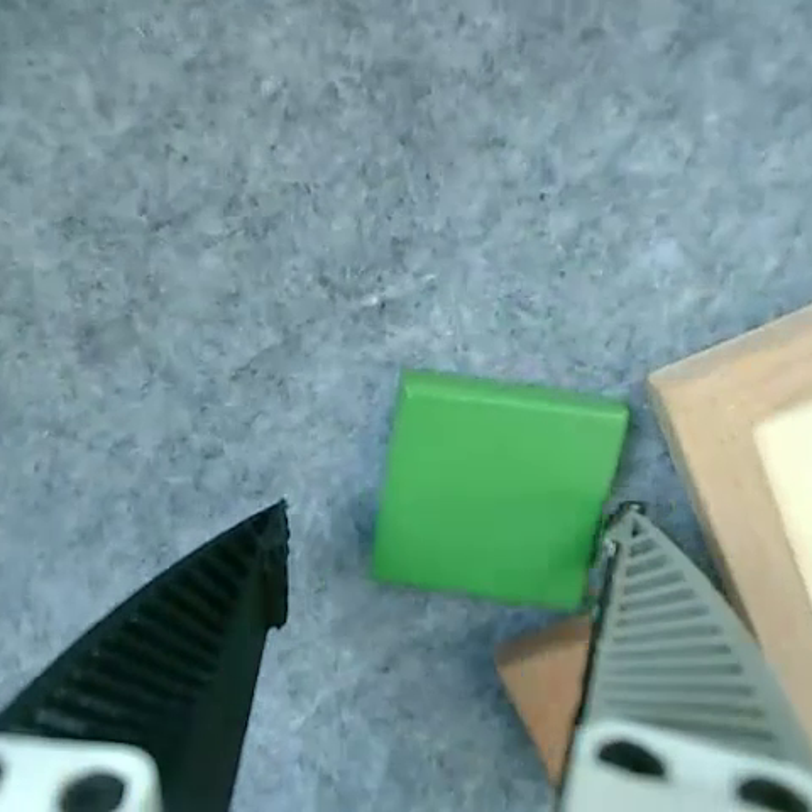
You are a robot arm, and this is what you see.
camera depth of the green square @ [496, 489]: 122 mm
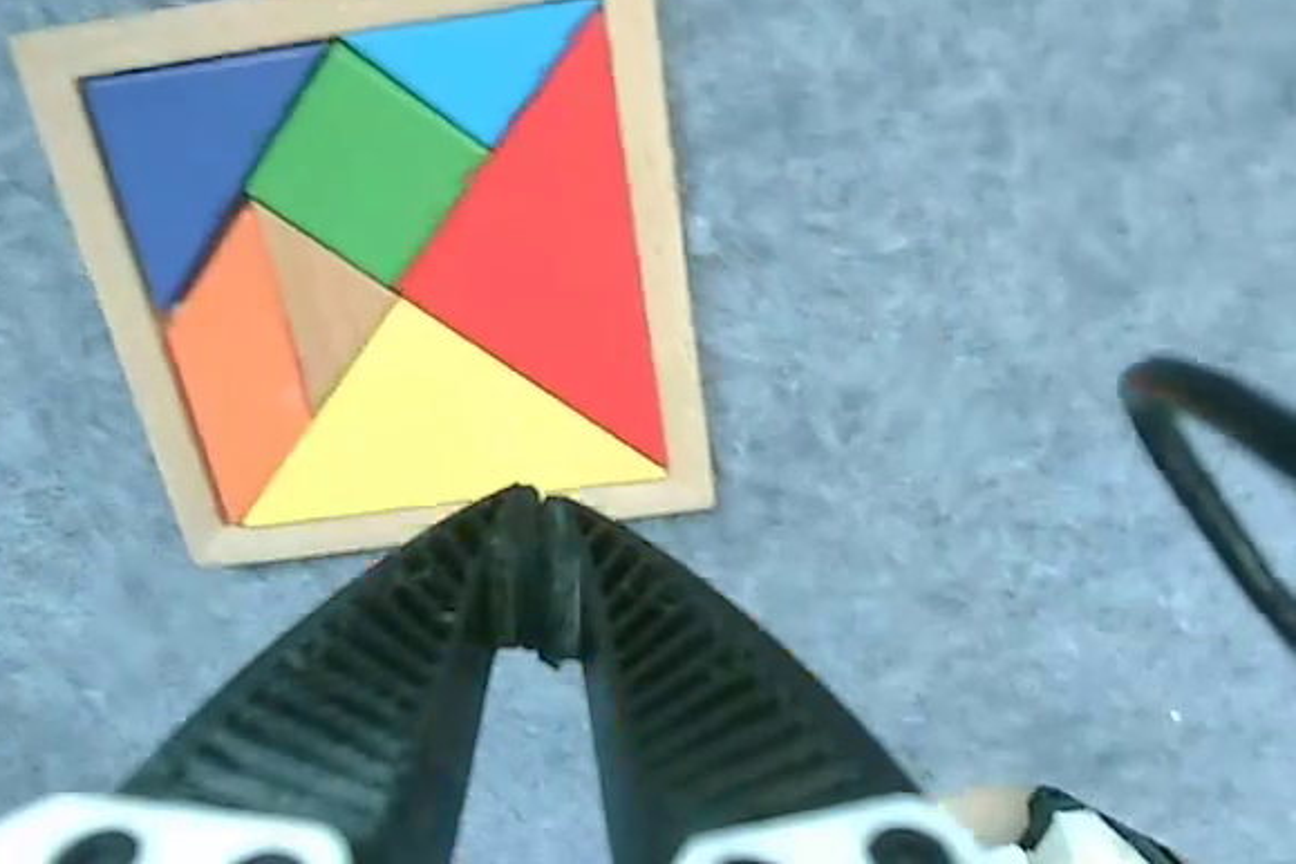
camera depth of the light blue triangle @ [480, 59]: 186 mm
